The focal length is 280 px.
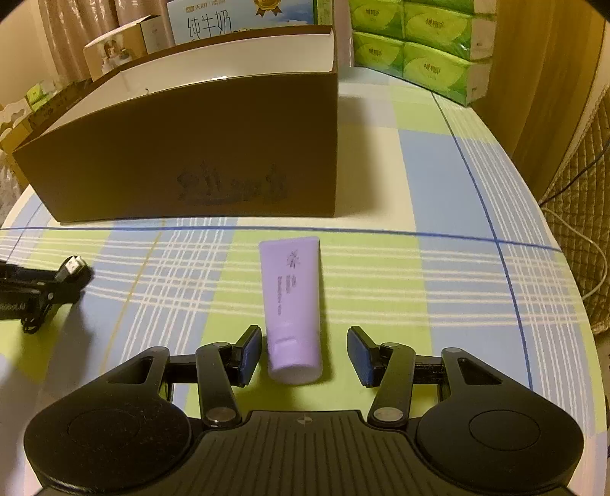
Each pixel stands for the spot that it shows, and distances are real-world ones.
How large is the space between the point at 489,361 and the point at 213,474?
0.175 metres

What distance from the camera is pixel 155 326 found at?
17.9 cm

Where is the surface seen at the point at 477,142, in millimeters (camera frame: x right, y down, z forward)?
(222, -156, 293)

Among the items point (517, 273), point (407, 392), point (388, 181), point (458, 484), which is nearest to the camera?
point (458, 484)

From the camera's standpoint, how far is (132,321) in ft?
0.594

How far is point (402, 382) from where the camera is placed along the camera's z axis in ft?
0.235

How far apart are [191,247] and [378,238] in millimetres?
150

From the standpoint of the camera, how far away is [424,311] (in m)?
0.174

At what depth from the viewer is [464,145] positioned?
287 mm

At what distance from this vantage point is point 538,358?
0.141 m

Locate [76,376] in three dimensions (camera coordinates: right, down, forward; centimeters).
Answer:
(-17.5, 8.6, 15.3)

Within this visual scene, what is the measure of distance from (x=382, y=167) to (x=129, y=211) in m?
0.251

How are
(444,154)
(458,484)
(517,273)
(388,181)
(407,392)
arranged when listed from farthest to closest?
(444,154) > (388,181) > (517,273) > (407,392) > (458,484)

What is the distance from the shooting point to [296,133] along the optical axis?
0.164 metres

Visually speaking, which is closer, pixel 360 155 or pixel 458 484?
pixel 458 484

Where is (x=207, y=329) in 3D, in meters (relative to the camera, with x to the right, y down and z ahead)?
(-0.064, 0.043, 0.177)

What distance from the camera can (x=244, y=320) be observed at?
180mm

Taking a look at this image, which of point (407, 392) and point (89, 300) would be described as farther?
point (89, 300)

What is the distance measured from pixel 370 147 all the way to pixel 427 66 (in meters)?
0.250

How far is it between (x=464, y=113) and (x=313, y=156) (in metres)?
0.333

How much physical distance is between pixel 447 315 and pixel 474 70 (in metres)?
0.397

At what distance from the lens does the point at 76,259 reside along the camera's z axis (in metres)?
0.196

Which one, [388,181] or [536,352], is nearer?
[536,352]
